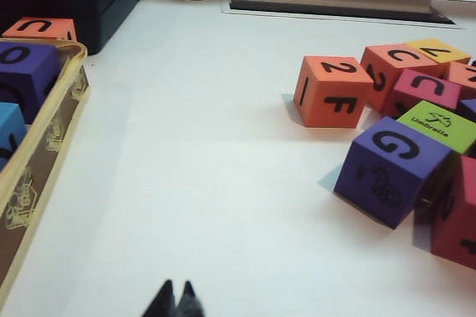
- What does the orange block at (333, 85) measure across?
- about 7.0 cm
- how far is it the green block at (437, 123) to the orange block at (333, 85)
- about 8.6 cm
- please estimate depth for the green block at (437, 123)
- about 29.3 cm
